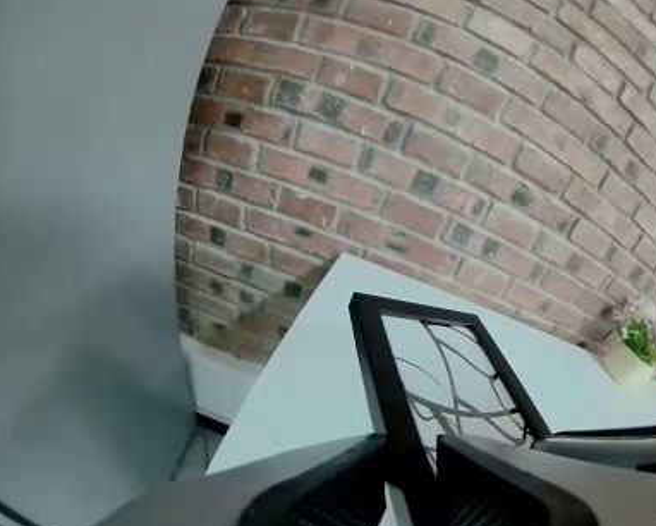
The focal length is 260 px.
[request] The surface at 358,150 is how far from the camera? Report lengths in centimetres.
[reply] 43.0 cm
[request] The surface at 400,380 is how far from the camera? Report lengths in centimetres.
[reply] 11.2 cm
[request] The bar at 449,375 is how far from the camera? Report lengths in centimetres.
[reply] 11.7 cm
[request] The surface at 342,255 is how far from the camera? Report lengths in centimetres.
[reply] 47.0 cm
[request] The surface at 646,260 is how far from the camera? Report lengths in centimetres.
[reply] 30.8 cm
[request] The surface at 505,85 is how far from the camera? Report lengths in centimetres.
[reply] 32.4 cm
